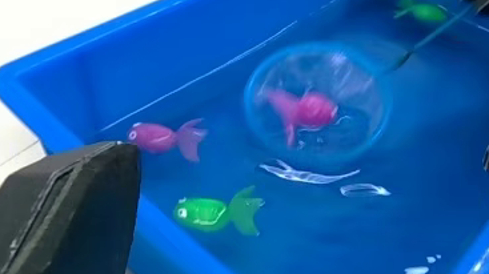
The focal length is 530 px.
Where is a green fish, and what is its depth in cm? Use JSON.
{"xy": [208, 214], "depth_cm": 23.2}
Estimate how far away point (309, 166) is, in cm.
25.3
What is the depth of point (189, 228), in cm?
22.6
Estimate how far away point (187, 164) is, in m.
0.253
